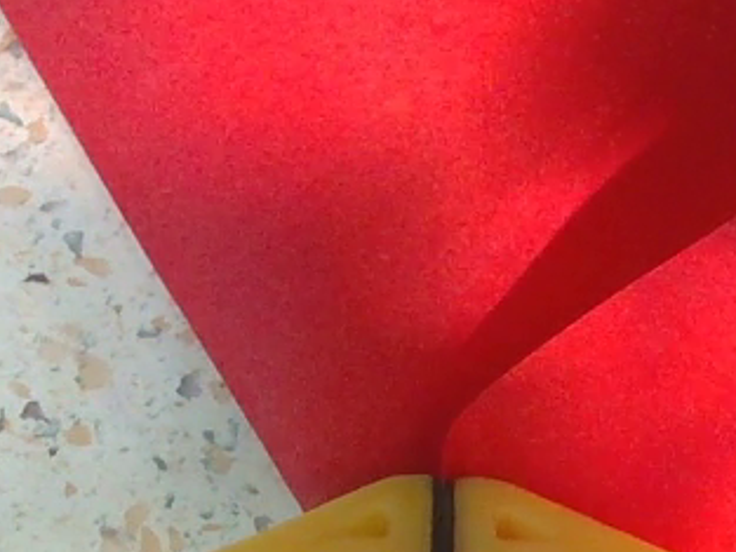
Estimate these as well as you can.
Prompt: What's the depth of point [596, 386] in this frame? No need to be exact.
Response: 0.09 metres

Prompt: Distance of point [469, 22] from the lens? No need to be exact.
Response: 0.09 metres

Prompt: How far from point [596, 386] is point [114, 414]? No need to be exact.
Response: 0.05 metres

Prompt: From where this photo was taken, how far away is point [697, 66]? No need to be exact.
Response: 0.09 metres

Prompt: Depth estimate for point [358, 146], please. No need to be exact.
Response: 0.09 metres

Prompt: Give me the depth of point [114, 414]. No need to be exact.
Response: 0.10 metres

